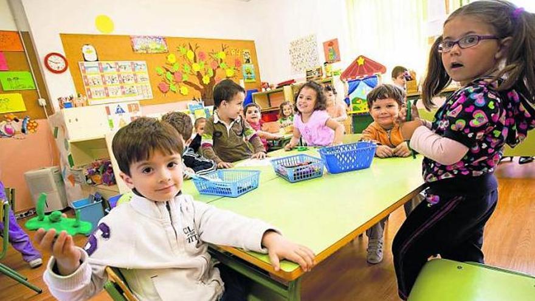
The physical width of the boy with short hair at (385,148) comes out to 0.2 m.
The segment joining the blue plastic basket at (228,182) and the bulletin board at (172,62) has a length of 3.5 m.
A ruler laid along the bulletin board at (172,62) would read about 2.5 m.
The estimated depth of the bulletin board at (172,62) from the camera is 4.3 m.
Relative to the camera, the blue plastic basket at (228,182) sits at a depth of 1.2 m.
